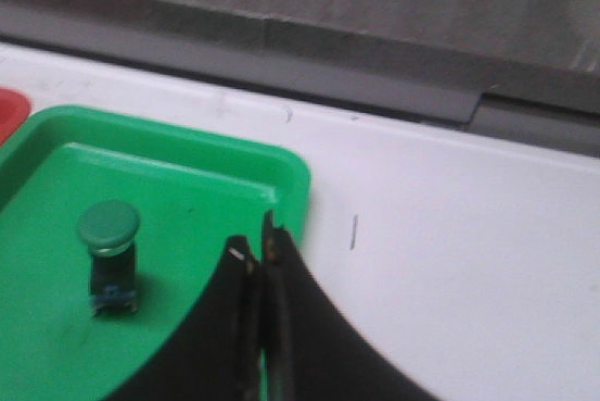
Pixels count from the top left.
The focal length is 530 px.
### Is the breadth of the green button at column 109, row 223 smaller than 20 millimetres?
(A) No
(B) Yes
A

